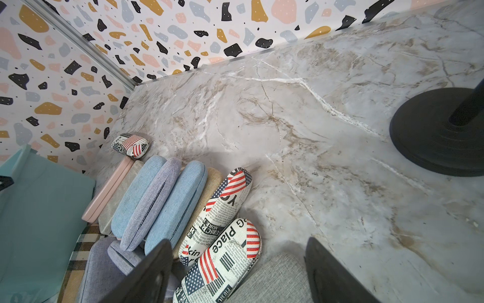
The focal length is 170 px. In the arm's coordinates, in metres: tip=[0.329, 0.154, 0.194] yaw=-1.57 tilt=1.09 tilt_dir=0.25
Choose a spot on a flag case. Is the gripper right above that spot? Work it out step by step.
Flag case: pixel (223, 262)
Going straight down, the gripper lands at: (290, 258)
Error right in the picture: about -0.090 m
Error up in the picture: about -0.003 m
Picture right, in the arm's axes = (cos(yaw), sin(yaw)) = (cos(-1.57), sin(-1.57)) = (0.001, -1.000)
Picture up, in the arm's axes = (-sin(yaw), cos(yaw)) = (1.000, 0.001)
Move = error right * picture right + error up * picture up = -0.090 * (0.001, -1.000) + (-0.003) * (1.000, 0.001) = (-0.003, 0.090) m
Goal = tip + move = (0.329, 0.154) + (-0.003, 0.090) = (0.326, 0.244) m
Distance to move = sqrt((-0.003)^2 + 0.090^2) = 0.090 m
Lined up (within 0.02 m)? 0.090 >= 0.02, so no
